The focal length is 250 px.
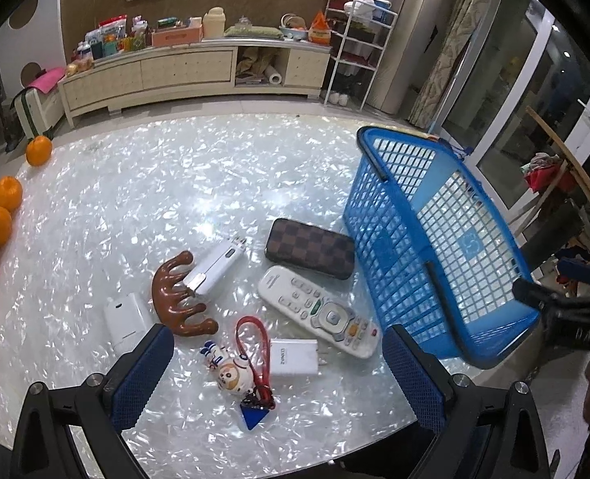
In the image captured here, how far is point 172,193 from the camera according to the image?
0.333m

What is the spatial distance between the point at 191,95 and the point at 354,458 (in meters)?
1.783

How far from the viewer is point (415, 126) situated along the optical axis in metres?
1.809

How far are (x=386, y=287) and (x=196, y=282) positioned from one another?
19.9 centimetres

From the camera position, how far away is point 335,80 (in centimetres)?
157.2

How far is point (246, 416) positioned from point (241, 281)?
150 mm

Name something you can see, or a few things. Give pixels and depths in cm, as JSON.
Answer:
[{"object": "white box", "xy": [125, 320], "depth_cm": 19.5}, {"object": "checkered brown wallet", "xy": [310, 249], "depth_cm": 29.9}, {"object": "brown claw-shaped massager", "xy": [180, 298], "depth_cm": 24.0}, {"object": "white remote", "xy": [318, 312], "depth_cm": 24.8}, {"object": "white charger", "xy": [294, 357], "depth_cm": 21.6}]

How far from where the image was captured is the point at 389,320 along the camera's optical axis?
9.78 inches

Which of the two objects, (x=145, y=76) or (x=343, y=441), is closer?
(x=343, y=441)

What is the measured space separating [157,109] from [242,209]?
4.744 ft

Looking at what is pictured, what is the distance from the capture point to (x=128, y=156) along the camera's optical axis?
36.3 cm

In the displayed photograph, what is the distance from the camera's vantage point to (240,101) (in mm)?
1421

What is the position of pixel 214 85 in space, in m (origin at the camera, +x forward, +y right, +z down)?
(1.323, -0.495, -0.994)

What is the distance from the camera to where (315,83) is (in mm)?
1524

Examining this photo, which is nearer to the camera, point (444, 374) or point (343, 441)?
point (444, 374)

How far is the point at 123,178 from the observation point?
1.090 feet

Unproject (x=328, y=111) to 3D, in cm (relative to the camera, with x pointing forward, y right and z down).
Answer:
(157.0, 24.2, -89.3)

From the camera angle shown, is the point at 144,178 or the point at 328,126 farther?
the point at 328,126
